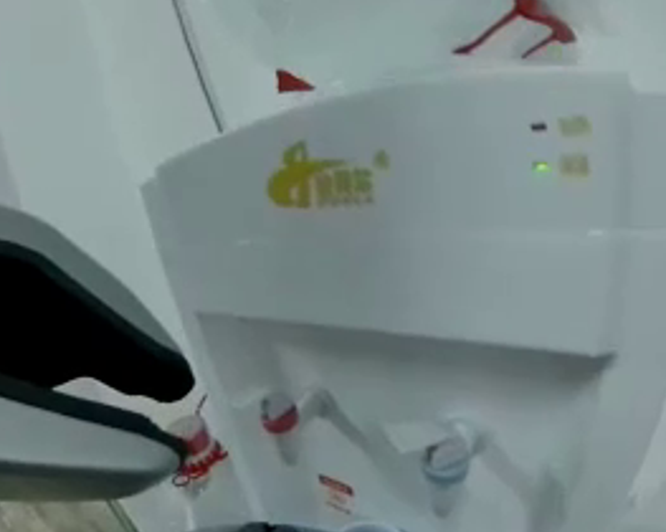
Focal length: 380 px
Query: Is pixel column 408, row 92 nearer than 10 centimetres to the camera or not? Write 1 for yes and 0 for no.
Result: 0
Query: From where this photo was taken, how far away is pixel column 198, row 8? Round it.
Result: Around 47 centimetres
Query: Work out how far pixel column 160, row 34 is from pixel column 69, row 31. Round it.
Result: Around 23 centimetres
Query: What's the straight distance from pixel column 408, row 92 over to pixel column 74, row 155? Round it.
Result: Around 66 centimetres
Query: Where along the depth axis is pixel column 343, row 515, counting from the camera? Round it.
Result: Around 30 centimetres
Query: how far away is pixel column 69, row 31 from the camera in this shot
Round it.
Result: Around 56 centimetres
